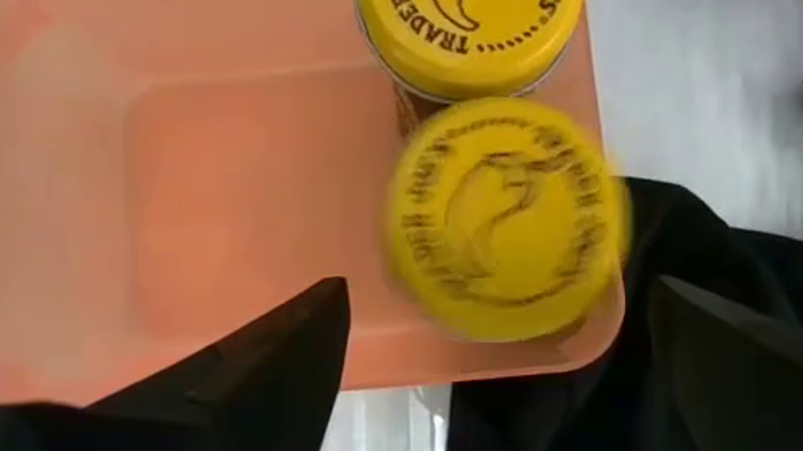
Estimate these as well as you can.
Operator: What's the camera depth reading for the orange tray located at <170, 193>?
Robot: 8.4 inches
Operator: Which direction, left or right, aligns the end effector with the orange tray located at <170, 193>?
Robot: left
